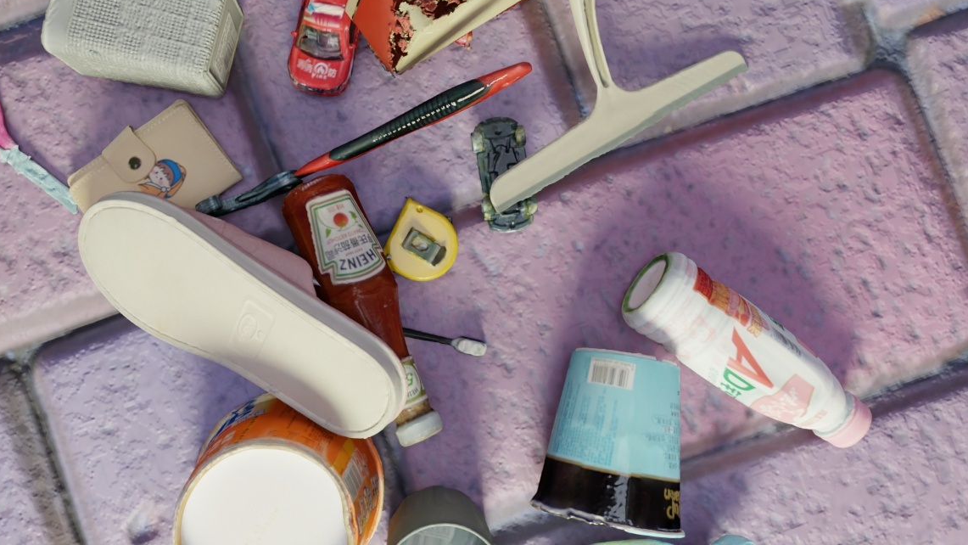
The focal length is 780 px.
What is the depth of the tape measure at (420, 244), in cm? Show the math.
Opposite edges: (440, 213), (408, 279)
Real size ≈ 5.7 cm
Apparent size = √((440 - 408)² + (279 - 213)²) = 73 px
Distance from the camera = focal length · real size / apparent size = 780 · 5.7 / 73 = 60.9 cm
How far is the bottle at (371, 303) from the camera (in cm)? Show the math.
Opposite edges: (309, 181), (426, 439)
Real size ≈ 21.0 cm
Apparent size = √((426 - 309)² + (439 - 181)²) = 283 px
Distance from the camera = focal length · real size / apparent size = 780 · 21.0 / 283 = 57.9 cm
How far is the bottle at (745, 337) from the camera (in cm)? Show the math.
Opposite edges: (636, 276), (864, 436)
Real size ≈ 21.2 cm
Apparent size = √((864 - 636)² + (436 - 276)²) = 279 px
Distance from the camera = focal length · real size / apparent size = 780 · 21.2 / 279 = 59.3 cm
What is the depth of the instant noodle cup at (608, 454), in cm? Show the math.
Opposite edges: (606, 349), (606, 526)
Real size ≈ 13.0 cm
Apparent size = 526 - 349 = 177 px
Distance from the camera = focal length · real size / apparent size = 780 · 13.0 / 177 = 57.3 cm
